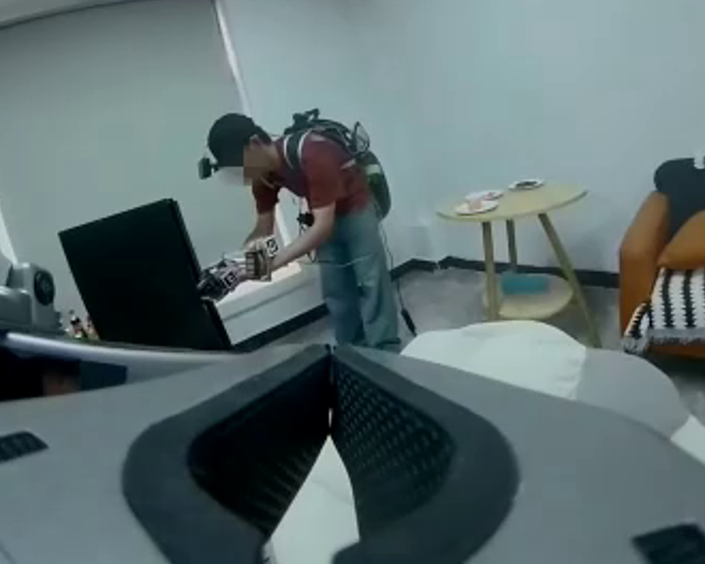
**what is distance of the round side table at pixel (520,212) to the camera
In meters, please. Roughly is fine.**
0.95m from the camera.

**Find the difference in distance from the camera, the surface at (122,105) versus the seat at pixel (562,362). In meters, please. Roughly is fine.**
by 0.87m

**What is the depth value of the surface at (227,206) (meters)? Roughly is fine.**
Estimated at 2.08m.

